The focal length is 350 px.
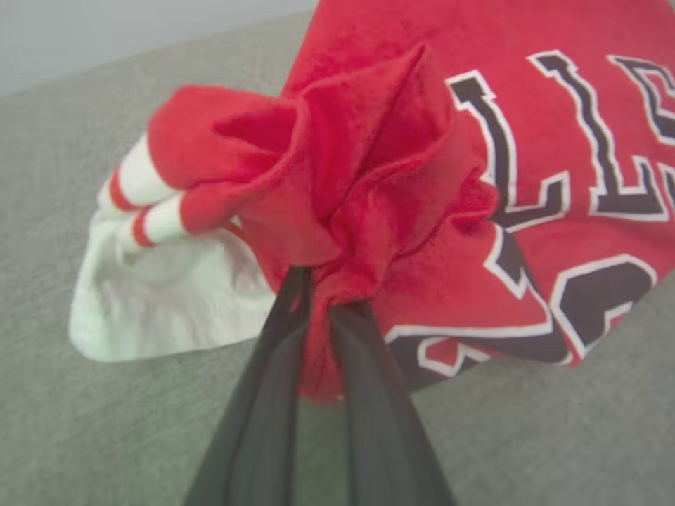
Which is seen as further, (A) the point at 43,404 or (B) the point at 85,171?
(B) the point at 85,171

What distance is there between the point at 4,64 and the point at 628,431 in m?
0.551

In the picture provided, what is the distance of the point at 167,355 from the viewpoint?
115 millimetres

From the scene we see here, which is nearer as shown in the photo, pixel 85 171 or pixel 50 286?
pixel 50 286

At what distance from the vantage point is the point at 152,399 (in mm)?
108

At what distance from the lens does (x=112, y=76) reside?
0.746ft

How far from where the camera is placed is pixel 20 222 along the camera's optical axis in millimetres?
147

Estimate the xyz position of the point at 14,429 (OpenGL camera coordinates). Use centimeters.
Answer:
(-10.1, -5.5, -10.2)

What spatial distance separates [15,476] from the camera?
95 mm

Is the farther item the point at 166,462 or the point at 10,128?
the point at 10,128

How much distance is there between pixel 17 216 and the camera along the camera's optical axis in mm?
149

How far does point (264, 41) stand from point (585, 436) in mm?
293

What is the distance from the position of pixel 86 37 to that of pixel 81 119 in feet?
0.797

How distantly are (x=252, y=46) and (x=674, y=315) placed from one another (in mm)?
289

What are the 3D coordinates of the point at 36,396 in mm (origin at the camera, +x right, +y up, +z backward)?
(-98, -47, -107)

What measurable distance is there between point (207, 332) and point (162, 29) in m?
0.410

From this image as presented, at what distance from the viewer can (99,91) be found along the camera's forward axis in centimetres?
21.4

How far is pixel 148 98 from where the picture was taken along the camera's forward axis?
0.672 feet

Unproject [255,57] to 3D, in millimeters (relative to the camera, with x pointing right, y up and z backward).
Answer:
(-57, 136, -232)

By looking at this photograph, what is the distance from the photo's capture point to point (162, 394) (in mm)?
109

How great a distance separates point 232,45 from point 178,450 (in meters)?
0.261

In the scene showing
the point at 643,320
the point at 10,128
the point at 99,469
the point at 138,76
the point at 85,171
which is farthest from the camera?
the point at 138,76

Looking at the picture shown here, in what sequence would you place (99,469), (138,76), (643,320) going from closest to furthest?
(99,469), (643,320), (138,76)
